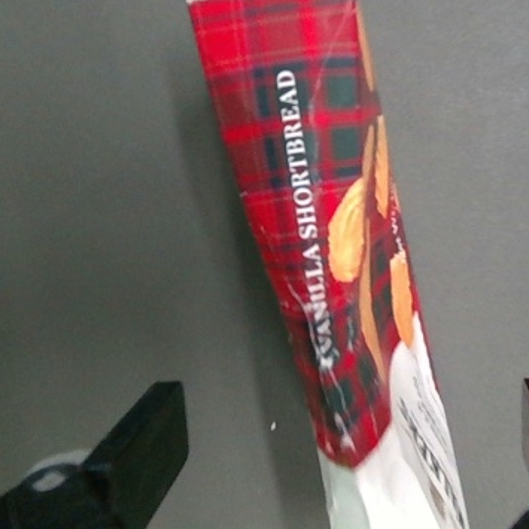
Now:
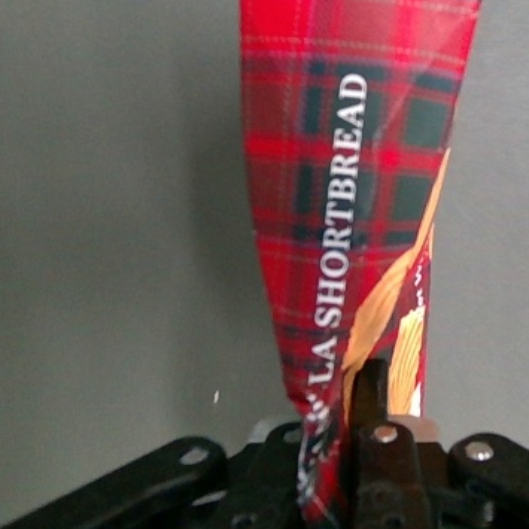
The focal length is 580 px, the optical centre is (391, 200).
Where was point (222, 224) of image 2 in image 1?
hidden
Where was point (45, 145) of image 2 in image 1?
[100, 148]
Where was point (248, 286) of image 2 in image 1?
hidden
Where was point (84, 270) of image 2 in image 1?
[136, 282]
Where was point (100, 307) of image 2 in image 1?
[152, 322]
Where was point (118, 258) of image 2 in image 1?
[173, 269]
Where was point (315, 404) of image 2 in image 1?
moved
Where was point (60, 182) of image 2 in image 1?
[114, 187]
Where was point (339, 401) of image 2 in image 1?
on the gripper
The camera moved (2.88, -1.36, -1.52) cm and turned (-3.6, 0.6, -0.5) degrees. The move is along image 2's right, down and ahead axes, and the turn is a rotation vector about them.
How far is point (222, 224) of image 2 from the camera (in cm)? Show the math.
In image 1: hidden, so can't triangulate
Depth ≈ 26.6 cm
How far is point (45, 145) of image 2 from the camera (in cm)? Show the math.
In image 1: (100, 148)
Lens distortion: small
Without the rotation = (100, 148) rotated by (3.6, -0.6, 0.5) degrees = (91, 108)
Disparity in x = 91 - 45 = 46 px
Pixels from centre = 91 - 391 = -300 px
Depth = (focal length × move right - pixels from centre × move ahead) / disparity = (580 × 2.88 - (-300) × (-1.52)) / 46 = (1670.4 - 456) / 46 = 1214.4 / 46 = 26.4 cm
